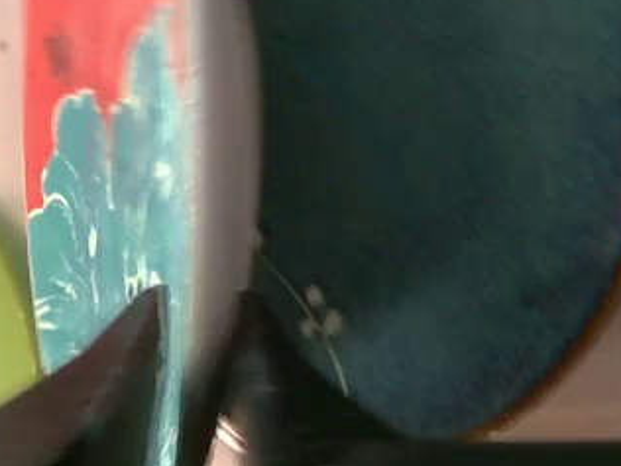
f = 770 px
Tell me whether the surface at (69, 91) is closer to the camera than the surface at (189, 407).
A: Yes B: No
B
I want to know how far the surface at (508, 44) is from the camera.
A: 18.5 cm B: 11.7 cm C: 29.3 cm D: 46.5 cm
A
Is the surface at (18, 319) nearer the camera than the surface at (413, 374), or is it the reverse?
A: the surface at (18, 319) B: the surface at (413, 374)
B
how far away is the surface at (283, 354) from the camera in this shot
A: 5.3 cm B: 2.6 cm C: 10.8 cm D: 1.3 cm
C
What is the direct line distance between the surface at (283, 354) and the surface at (189, 407)?
A: 2.3 cm B: 1.1 cm
A
How far is the surface at (454, 69) from where the picture was taken?
A: 34.8 cm B: 11.0 cm C: 19.6 cm D: 61.8 cm
C
